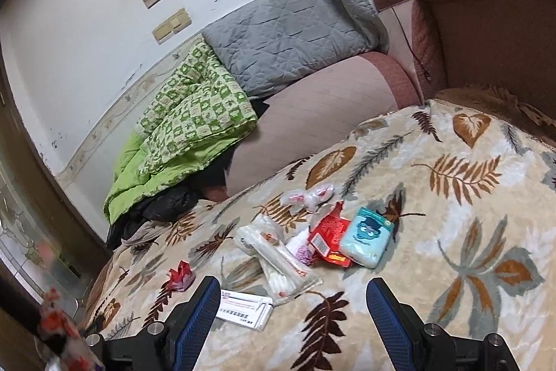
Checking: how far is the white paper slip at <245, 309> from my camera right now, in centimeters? 31.5 cm.
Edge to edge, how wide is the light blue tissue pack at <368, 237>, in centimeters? 5.7 cm.
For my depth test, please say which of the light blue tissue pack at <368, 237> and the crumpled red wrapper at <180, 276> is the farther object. The crumpled red wrapper.
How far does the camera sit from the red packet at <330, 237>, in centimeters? 32.8 cm.
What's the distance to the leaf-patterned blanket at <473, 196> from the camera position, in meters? 0.275 m.
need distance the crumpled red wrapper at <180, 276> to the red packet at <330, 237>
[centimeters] 30.1 cm.
